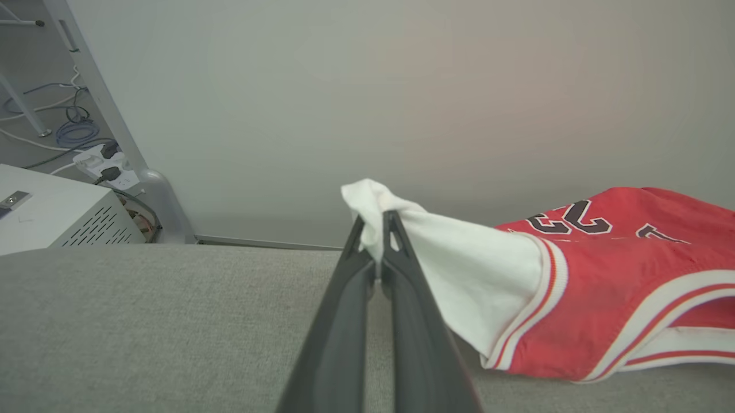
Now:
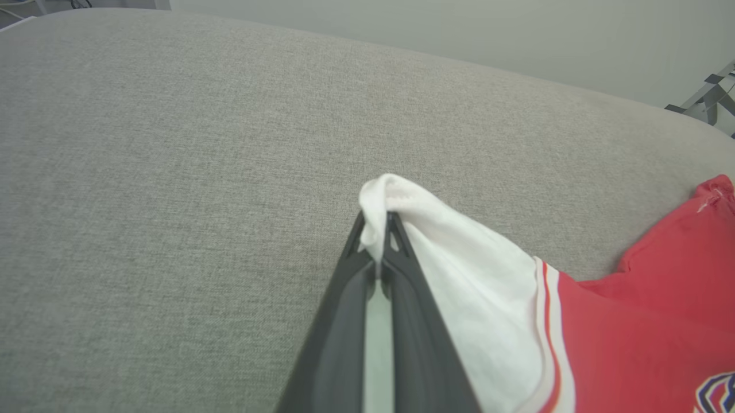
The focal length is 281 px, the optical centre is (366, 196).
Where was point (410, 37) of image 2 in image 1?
[468, 192]
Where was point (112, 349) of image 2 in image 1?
out of view
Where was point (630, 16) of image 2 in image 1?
out of view
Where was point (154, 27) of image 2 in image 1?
[69, 365]
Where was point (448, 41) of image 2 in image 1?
[519, 196]
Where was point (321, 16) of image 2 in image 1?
[354, 171]
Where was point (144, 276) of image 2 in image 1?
out of view
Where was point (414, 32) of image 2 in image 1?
[474, 187]
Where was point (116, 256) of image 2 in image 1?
out of view
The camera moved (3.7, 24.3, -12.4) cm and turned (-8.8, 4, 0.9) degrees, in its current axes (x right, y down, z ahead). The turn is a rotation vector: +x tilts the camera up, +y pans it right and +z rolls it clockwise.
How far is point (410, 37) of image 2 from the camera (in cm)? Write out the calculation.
Match in image 1: (468, 192)
Lens distortion: small
Without the rotation = (468, 192) rotated by (8.8, -4, -0.9) degrees = (447, 148)
Shift in y = 148 − 37 = 111 px
Pixels from centre = 148 − 196 = -48 px
Depth = (focal length × move down − pixels from centre × move ahead) ÷ shift = (281 × 24.3 − (-48) × (-12.4)) ÷ 111 = (6828.3 − 595.2) ÷ 111 = 6233.1 ÷ 111 = 56.2 cm
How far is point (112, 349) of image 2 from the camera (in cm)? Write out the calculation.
Match in image 1: out of view, so can't triangulate
Depth by eye ≈ 11.4 cm
